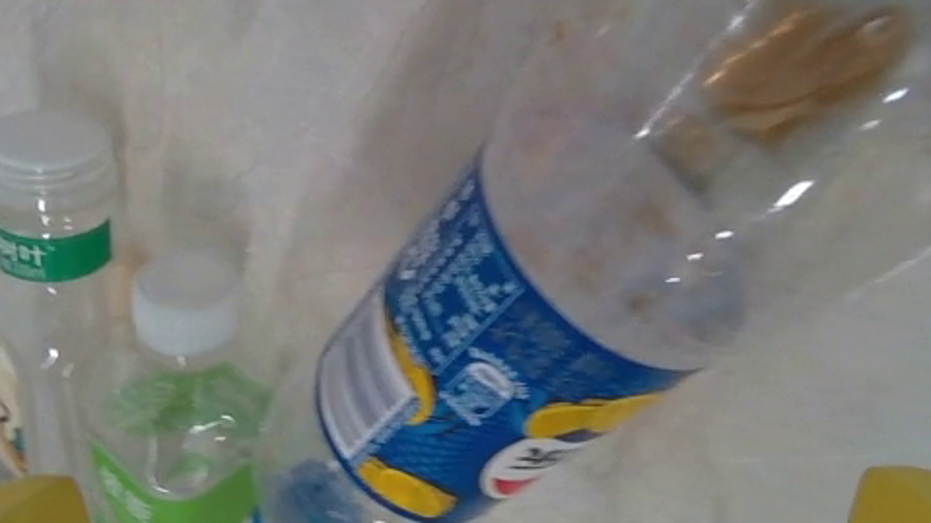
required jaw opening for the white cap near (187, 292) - 3.1 cm
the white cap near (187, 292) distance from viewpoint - 23.2 cm
